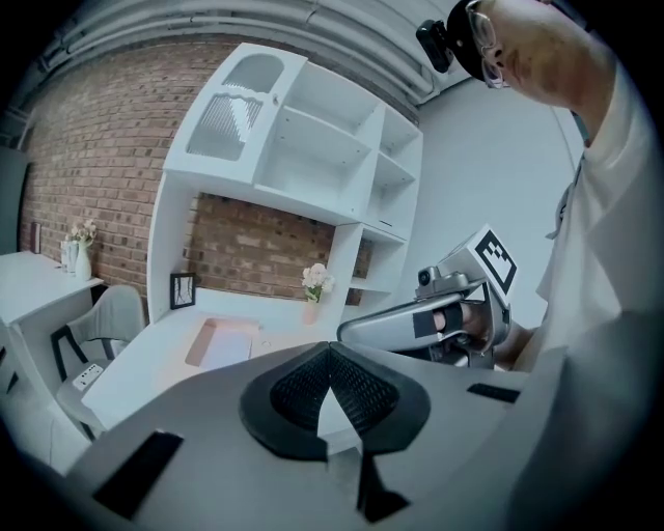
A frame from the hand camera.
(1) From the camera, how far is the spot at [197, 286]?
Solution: ~65.7cm
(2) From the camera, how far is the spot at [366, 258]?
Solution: ~96.8cm
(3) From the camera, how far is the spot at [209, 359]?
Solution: ~34.2cm
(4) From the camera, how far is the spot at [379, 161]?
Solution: ~62.9cm
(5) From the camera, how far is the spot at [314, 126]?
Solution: ~48.8cm
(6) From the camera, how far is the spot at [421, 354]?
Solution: ~11.7cm
